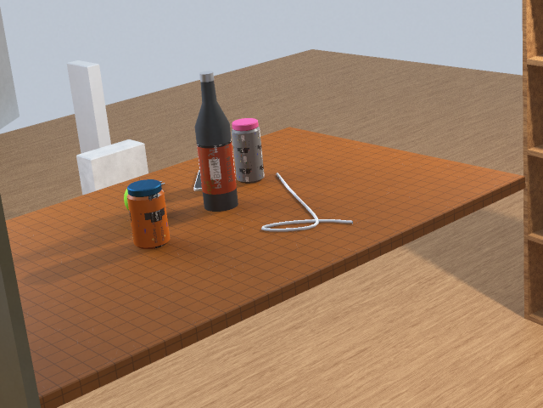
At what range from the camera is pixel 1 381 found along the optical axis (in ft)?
5.098

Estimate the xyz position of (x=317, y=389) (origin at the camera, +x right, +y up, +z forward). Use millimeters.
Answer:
(150, -601, 3299)

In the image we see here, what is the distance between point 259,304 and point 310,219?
0.364 meters

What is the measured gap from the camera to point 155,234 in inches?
80.30

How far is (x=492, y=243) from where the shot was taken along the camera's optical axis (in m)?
4.304

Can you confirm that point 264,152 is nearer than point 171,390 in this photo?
Yes

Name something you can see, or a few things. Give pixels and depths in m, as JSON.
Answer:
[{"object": "jar", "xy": [148, 214], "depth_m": 2.023}]

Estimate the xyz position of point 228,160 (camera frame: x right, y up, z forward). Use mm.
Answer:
(-93, 95, 2201)

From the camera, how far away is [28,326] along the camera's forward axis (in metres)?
1.761

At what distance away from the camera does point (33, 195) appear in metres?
5.496

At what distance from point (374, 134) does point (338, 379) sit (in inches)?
112.32

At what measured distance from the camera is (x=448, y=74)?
7.268 metres

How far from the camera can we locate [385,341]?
11.708 ft

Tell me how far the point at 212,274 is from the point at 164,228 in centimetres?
20.1

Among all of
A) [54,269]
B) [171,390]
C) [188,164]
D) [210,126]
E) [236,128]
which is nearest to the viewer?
[54,269]

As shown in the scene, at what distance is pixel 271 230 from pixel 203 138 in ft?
0.857

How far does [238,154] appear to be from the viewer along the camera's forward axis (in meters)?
2.368

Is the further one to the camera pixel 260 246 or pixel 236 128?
pixel 236 128
